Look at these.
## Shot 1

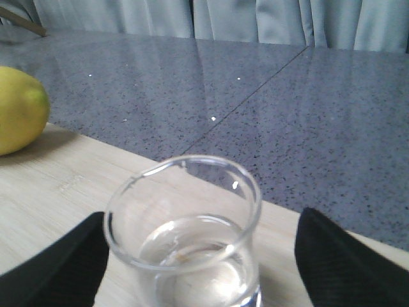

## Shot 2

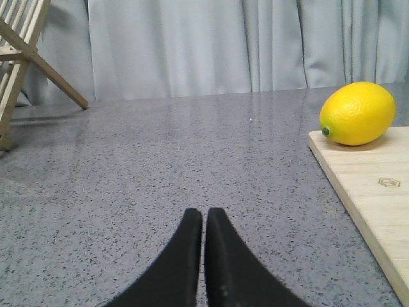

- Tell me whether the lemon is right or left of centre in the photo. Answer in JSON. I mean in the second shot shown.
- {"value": "right"}
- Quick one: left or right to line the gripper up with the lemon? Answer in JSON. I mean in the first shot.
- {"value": "left"}
